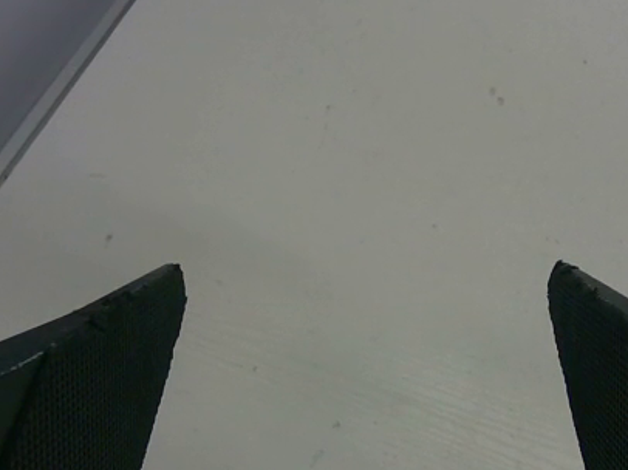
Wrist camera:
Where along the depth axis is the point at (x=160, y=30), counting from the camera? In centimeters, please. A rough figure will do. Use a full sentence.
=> The point at (x=160, y=30) appears at a camera distance of 49 cm.
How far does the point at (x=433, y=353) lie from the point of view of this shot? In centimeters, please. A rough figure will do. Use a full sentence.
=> The point at (x=433, y=353) has a depth from the camera of 40 cm.
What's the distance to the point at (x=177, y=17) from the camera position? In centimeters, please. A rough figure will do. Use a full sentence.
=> From where the picture was taken, the point at (x=177, y=17) is about 49 cm away.
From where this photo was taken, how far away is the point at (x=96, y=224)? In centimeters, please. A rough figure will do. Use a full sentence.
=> Measured from the camera, the point at (x=96, y=224) is 42 cm away.
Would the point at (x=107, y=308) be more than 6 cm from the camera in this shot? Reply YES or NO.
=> YES
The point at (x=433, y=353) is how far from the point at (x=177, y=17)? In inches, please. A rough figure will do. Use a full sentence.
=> Between the point at (x=177, y=17) and the point at (x=433, y=353), the distance is 13 in.
